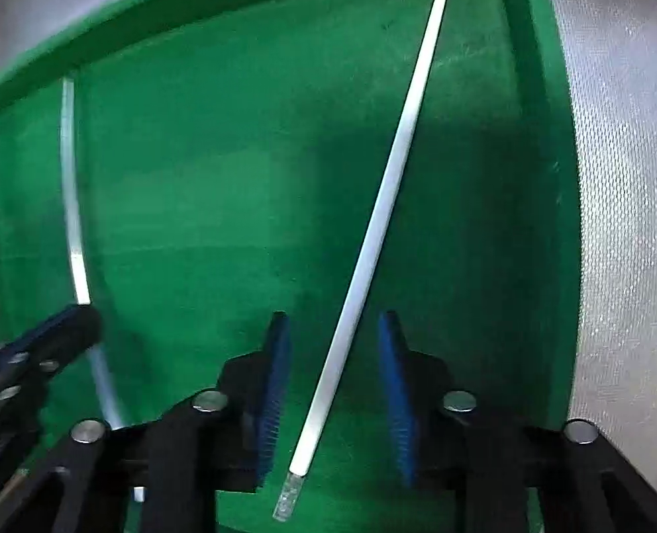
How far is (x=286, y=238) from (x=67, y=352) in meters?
0.098

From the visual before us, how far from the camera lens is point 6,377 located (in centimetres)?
9.7

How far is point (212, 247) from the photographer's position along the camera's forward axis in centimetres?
15.9

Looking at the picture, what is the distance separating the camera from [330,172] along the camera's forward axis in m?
0.140

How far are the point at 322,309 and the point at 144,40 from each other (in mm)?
144

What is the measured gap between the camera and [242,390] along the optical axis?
0.088 meters

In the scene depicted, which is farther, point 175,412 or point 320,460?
point 320,460

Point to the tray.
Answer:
[551, 161]

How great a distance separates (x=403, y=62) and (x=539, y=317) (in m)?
0.100

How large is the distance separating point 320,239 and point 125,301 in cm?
10.5

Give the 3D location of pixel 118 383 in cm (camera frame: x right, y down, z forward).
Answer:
(-11.3, 6.5, 19.4)

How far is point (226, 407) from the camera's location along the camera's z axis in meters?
0.080

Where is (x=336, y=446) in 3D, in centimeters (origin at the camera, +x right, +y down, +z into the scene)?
(0.3, 7.6, 16.1)

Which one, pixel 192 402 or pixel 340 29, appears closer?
pixel 192 402

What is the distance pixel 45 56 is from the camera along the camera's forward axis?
144mm

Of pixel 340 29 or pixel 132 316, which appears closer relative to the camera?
pixel 340 29

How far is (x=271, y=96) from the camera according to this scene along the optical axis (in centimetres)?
14.1

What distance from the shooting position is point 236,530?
18.9 cm
